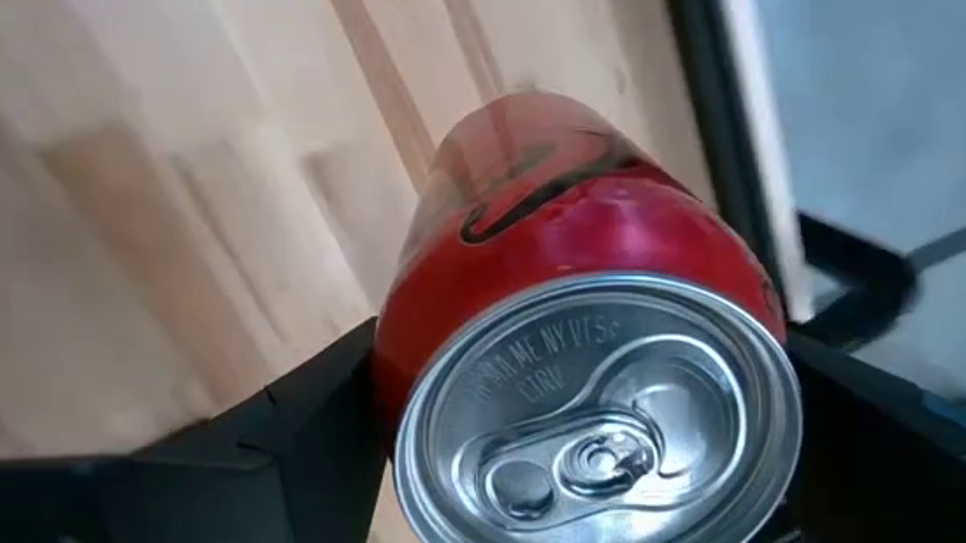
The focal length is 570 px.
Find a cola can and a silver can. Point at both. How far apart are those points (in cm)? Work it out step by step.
Cola can: pixel (587, 394), depth ~ 7.4 cm
Silver can: pixel (599, 441), depth ~ 7.5 cm
Gap in the image plane ~ 0.7 cm
Depth gap = 7.5 - 7.4 = 0.1 cm
Total distance = sqrt(gap in the image plane**2 + depth gap**2) = sqrt(0.7**2 + 0.1**2) = 0.7 cm
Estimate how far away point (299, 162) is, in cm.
25.2
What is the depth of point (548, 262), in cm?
7.0
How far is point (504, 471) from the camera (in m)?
0.07
